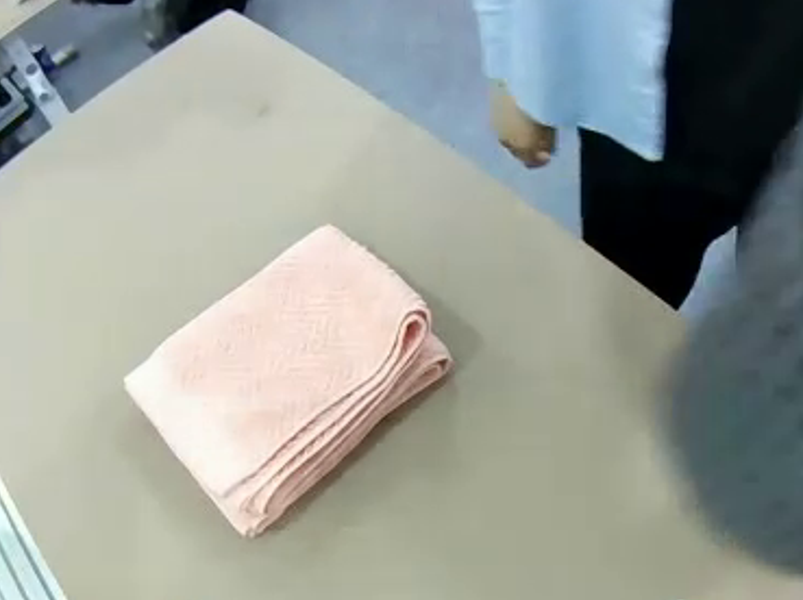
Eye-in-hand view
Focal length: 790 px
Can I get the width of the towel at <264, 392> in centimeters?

24.7

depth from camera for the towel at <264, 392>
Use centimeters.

67.2

